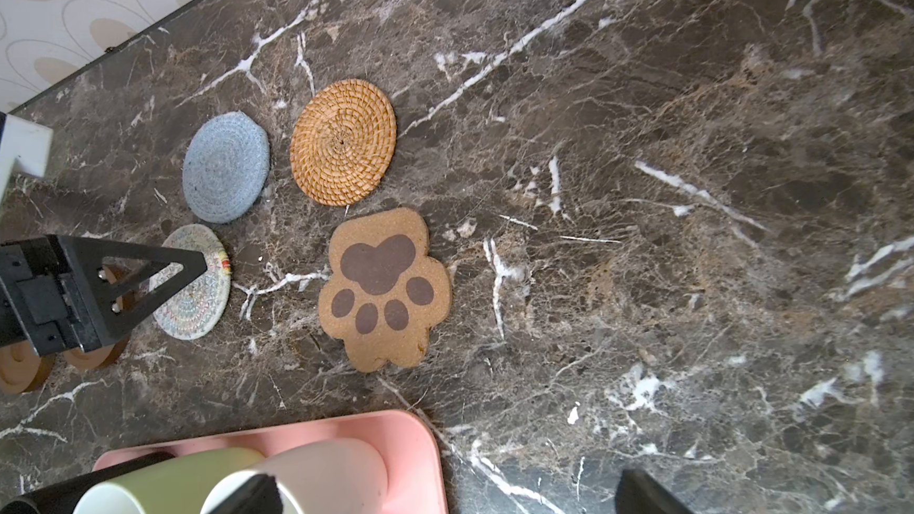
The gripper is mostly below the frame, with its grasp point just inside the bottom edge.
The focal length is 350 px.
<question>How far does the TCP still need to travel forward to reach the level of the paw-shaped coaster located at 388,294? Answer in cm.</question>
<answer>Depth-wise, along the approach, the paw-shaped coaster located at 388,294 lies in front of the fingers by 19.0 cm.</answer>
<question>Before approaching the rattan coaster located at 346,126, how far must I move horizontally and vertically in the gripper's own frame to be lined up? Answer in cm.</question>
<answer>Aligning the claw with the rattan coaster located at 346,126 in the gripper frame takes 9.2 cm to the left and 7.0 cm up.</answer>
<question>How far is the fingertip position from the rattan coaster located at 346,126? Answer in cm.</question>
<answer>The distance separating the rattan coaster located at 346,126 from the fingertips is 29.9 cm.</answer>
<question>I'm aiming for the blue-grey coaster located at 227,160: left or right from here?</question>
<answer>The lateral correction needed for the blue-grey coaster located at 227,160 is to the left.</answer>
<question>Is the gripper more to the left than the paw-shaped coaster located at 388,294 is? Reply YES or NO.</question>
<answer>NO</answer>
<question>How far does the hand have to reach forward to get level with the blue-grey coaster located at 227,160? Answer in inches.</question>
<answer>Along the tool axis, the blue-grey coaster located at 227,160 sits beyond the tool tip by 11.8 in.</answer>
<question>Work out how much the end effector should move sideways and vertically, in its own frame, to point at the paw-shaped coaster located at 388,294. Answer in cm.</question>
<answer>The sideways and vertical offset from the gripper's axis to the paw-shaped coaster located at 388,294 is 5.0 cm to the left and 4.1 cm down.</answer>
